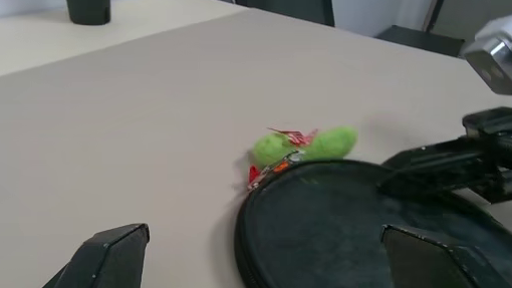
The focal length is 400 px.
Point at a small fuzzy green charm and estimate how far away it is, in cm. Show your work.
Location: (332, 144)
Opposite edges: (252, 151), (356, 138)
Size in pixels = √((356 − 252)² + (151 − 138)²) = 105 px
Actual size ≈ 8.6 cm
Distance = focal length × actual size / size in pixels = 400 × 8.6 / 105 = 32.8 cm
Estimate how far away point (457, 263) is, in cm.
7.3
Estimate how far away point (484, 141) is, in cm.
25.8
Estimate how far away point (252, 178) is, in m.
0.289
